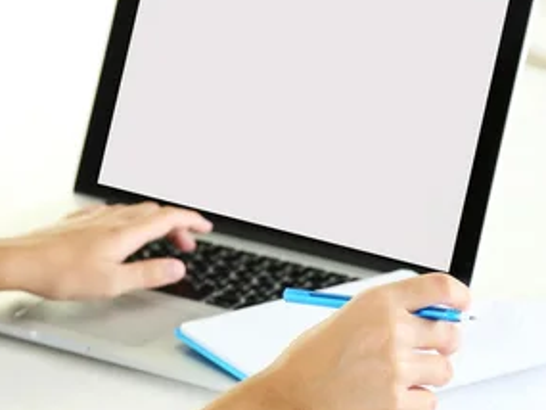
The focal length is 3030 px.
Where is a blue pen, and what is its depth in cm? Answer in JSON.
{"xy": [345, 299], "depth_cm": 168.9}
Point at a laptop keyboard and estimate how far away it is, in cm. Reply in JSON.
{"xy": [238, 274], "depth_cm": 179.6}
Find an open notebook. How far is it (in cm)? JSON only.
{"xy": [489, 395], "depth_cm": 166.0}
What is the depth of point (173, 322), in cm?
174.2
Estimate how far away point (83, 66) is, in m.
2.201
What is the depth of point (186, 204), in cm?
186.5
